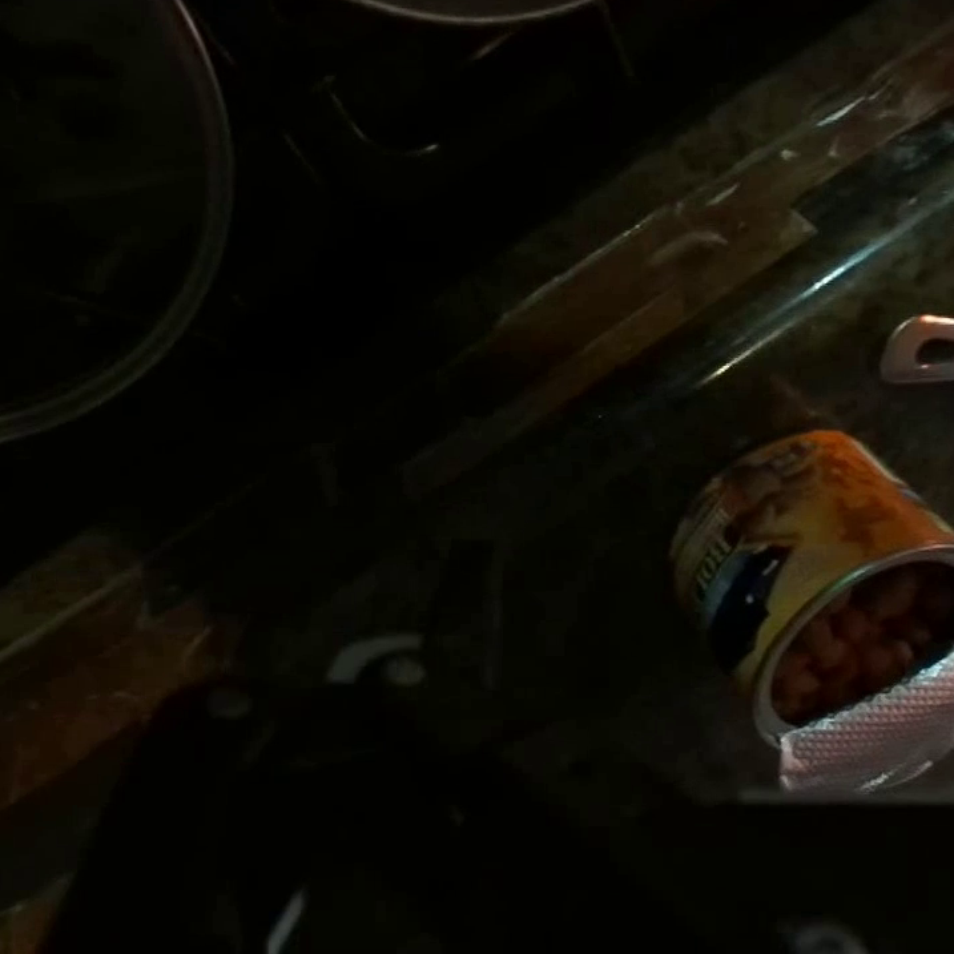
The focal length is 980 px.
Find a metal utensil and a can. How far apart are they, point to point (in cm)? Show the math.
Metal utensil: at (942, 350), depth ≈ 30.3 cm
Can: at (806, 526), depth ≈ 28.2 cm
Gap in the image plane ≈ 7.1 cm
Depth gap = 30.3 - 28.2 = 2.1 cm
Total distance = √(gap in the image plane² + depth gap²) = √(7.1² + 2.1²) = 7.4 cm
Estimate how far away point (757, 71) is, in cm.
42.1
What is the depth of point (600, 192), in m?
0.433
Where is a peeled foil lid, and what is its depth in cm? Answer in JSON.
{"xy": [870, 745], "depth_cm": 31.5}
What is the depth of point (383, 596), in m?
0.306
